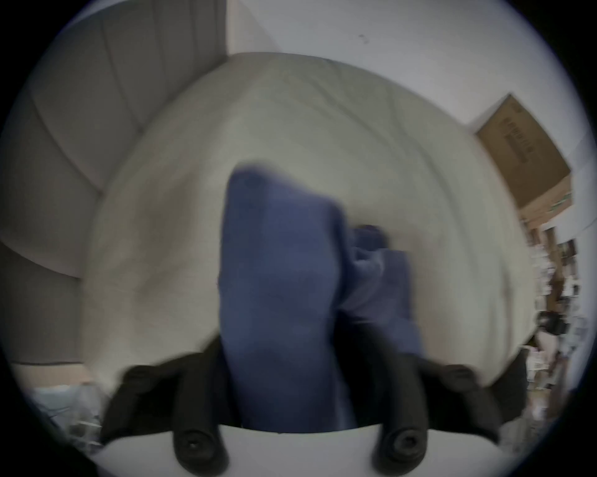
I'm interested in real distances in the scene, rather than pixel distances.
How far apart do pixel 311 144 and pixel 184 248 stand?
0.25m

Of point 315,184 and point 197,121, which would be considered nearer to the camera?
point 315,184

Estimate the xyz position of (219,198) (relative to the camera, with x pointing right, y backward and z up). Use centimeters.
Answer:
(-10.4, -21.4, 5.4)

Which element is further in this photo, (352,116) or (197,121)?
(352,116)

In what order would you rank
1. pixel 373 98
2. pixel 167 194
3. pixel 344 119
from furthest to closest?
1. pixel 373 98
2. pixel 344 119
3. pixel 167 194

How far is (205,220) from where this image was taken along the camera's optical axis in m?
0.20

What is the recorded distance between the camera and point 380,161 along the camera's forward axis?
0.894 feet

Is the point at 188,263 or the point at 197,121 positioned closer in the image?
the point at 188,263

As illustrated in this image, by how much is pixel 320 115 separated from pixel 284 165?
171mm

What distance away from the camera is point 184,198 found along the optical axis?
0.686 feet

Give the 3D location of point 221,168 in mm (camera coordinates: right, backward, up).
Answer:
(-113, -231, 104)

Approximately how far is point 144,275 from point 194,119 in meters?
0.31

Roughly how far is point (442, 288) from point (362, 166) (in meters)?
0.23

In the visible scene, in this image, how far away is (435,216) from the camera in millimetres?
248

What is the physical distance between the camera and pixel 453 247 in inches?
9.12

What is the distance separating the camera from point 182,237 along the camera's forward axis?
0.19 meters

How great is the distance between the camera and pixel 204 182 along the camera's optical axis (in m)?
0.22

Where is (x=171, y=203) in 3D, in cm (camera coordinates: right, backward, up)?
(-18.0, -20.5, 5.1)

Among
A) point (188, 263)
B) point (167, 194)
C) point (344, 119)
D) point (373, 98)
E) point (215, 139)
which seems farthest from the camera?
point (373, 98)

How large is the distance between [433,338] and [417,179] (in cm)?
27.2

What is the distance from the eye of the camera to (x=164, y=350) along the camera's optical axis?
14.3 cm

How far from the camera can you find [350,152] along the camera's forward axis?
0.884ft

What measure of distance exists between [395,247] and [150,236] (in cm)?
33.5
